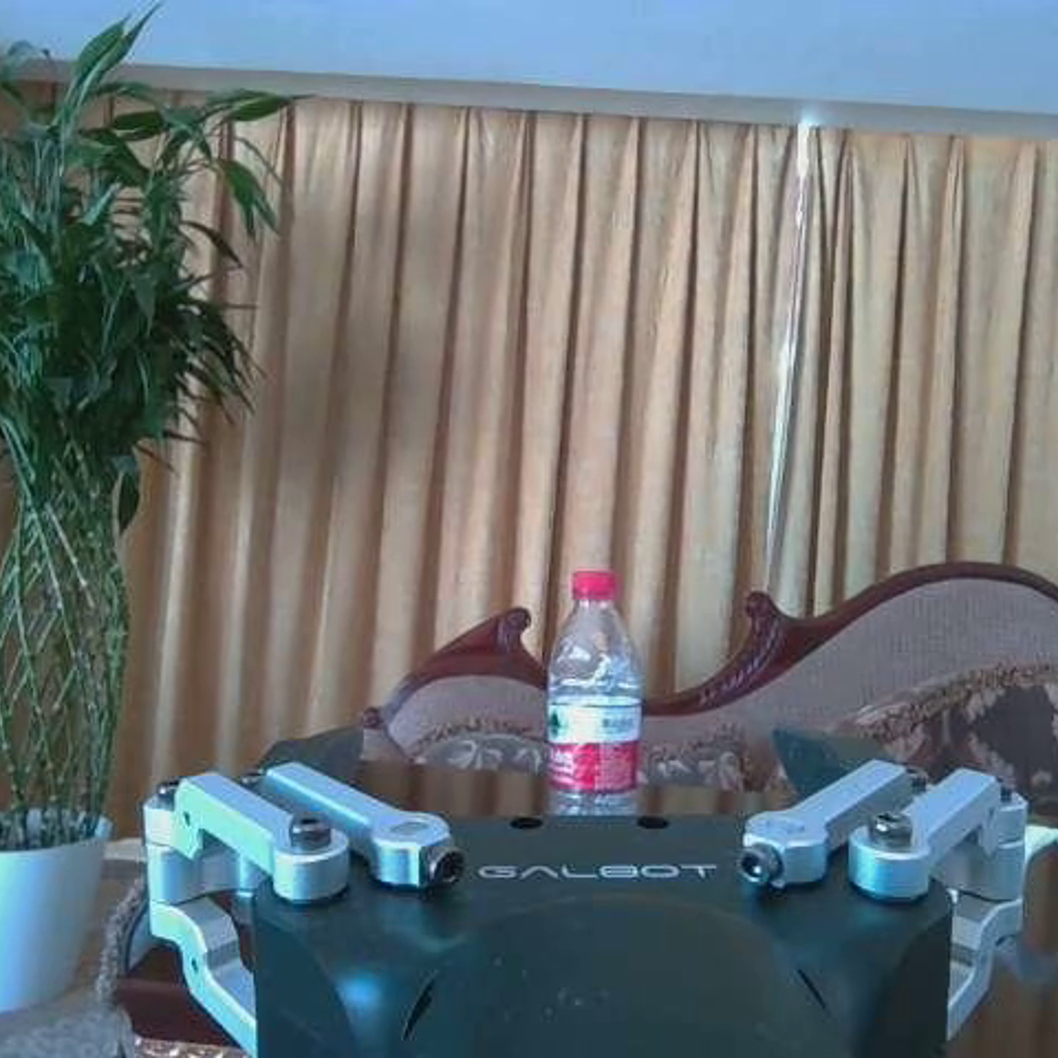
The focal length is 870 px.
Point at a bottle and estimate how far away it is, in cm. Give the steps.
Pixel: (591, 688)
Endpoints: (547, 693), (642, 693)
Size in pixels = 642 - 547 = 95 px
Real size ≈ 6.5 cm
Depth = focal length × real size / size in pixels = 870 × 6.5 / 95 = 59.5 cm
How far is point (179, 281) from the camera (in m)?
2.015
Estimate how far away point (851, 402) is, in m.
2.576
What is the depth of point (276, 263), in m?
2.604
